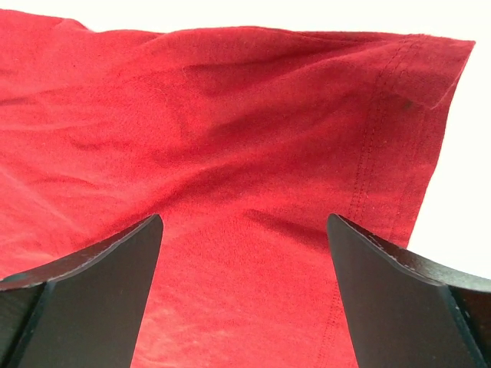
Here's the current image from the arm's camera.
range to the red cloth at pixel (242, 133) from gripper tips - 5 cm
